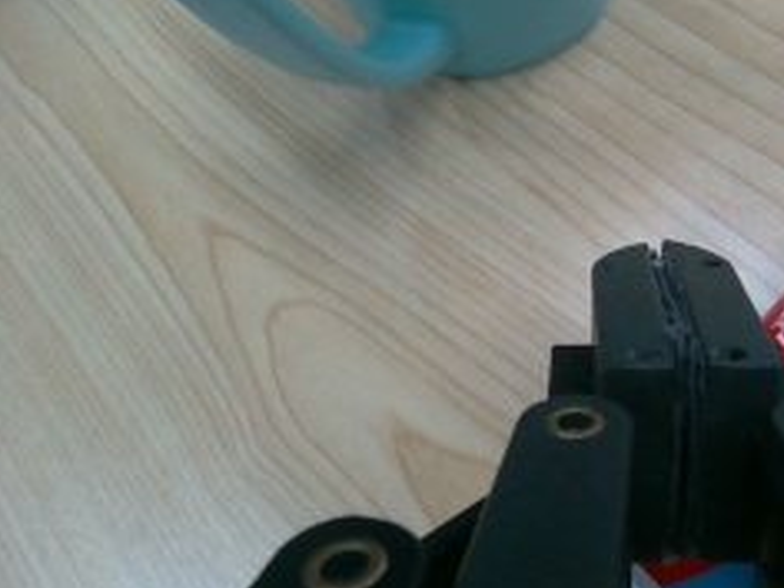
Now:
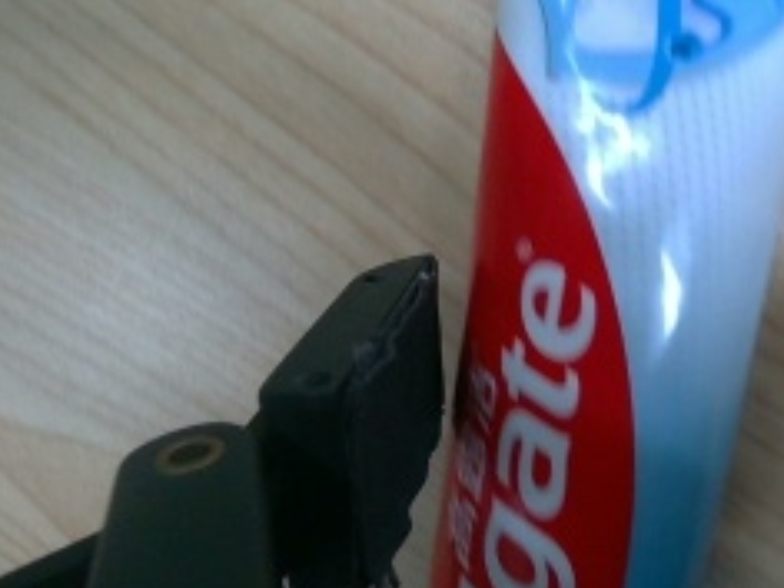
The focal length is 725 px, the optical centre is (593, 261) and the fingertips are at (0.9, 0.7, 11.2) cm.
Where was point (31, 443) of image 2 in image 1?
[445, 463]
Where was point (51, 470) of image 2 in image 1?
[453, 488]
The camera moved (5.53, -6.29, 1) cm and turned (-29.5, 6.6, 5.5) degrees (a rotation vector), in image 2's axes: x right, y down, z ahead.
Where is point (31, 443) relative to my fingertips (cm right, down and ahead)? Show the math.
Same point in image 1: (445, 463)
Lens distortion: small
Without the rotation = (445, 463) rotated by (29.5, -6.6, -5.5) degrees = (359, 100)
Disparity in y = 100 − 443 = -343 px
Pixels from centre = 100 − 261 = -161 px
Depth = (focal length × move down − pixels from centre × move ahead) / disparity = (725 × (-6.29) − (-161) × 1) / (-343) = (-4560.25 − (-161)) / (-343) = -4399.25 / (-343) = 12.8 cm
Right of the camera = (x − centre x) × depth / focal length = (31 − 593) × 12.8 / 725 = -9.9 cm
Down from the camera = (y − centre y) × depth / focal length = (443 − 261) × 12.8 / 725 = 3.2 cm
Offset = (right, down, depth) − fingertips = (-9.9, 3.2, 12.8) − (0.9, 0.7, 11.2) = (-10.8, 2.5, 1.6) cm
If I closed now, would that point be between the fingertips? no
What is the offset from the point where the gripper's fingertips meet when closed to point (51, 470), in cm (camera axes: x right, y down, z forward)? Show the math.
Same point in image 1: (453, 488)
Lens distortion: small
Without the rotation = (453, 488) rotated by (29.5, -6.6, -5.5) degrees = (372, 123)
Disparity in y = 123 − 470 = -347 px
Pixels from centre = 123 − 261 = -138 px
Depth = (focal length × move down − pixels from centre × move ahead) / disparity = (725 × (-6.29) − (-138) × 1) / (-347) = (-4560.25 − (-138)) / (-347) = -4422.25 / (-347) = 12.7 cm
Right of the camera = (x − centre x) × depth / focal length = (51 − 593) × 12.7 / 725 = -9.5 cm
Down from the camera = (y − centre y) × depth / focal length = (470 − 261) × 12.7 / 725 = 3.7 cm
Offset = (right, down, depth) − fingertips = (-9.5, 3.7, 12.7) − (0.9, 0.7, 11.2) = (-10.4, 3.0, 1.5) cm
If I closed now, would that point be between the fingertips? no
